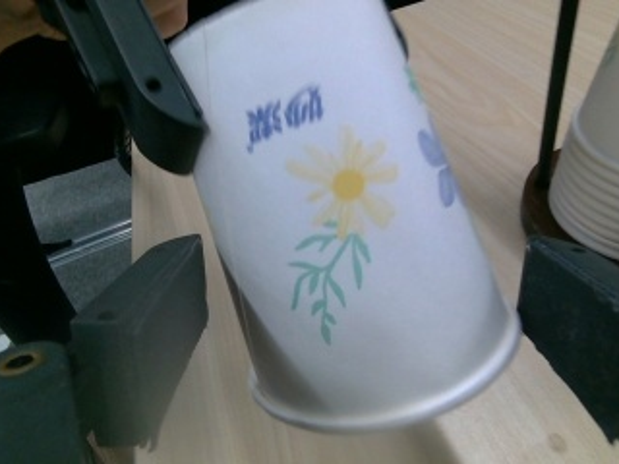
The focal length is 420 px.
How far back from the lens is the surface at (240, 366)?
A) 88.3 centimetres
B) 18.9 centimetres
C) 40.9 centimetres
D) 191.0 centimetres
B
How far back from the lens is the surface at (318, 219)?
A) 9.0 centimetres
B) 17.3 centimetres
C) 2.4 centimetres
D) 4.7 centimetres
A
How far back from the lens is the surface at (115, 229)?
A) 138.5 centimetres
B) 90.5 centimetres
A
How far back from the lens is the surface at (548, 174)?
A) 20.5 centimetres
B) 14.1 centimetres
A
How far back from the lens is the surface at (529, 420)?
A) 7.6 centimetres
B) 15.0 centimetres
B
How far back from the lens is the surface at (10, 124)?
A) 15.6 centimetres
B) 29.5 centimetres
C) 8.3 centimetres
B
